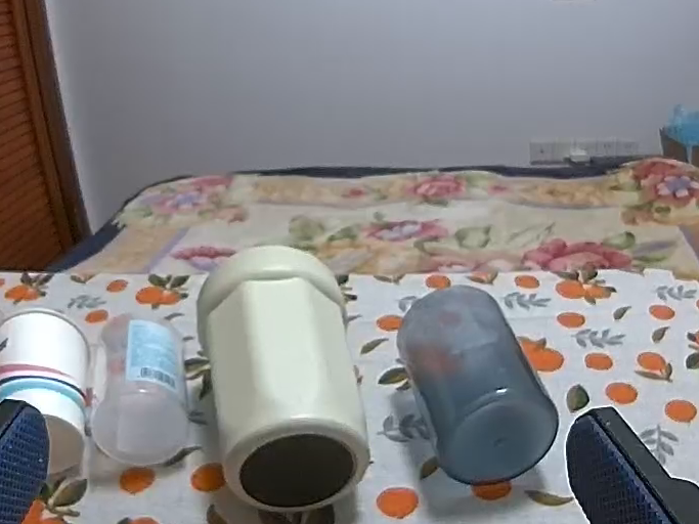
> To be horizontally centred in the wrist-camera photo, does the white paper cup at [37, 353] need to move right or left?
right
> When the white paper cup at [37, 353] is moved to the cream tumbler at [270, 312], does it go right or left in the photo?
right
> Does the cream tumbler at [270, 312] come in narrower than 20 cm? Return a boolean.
True
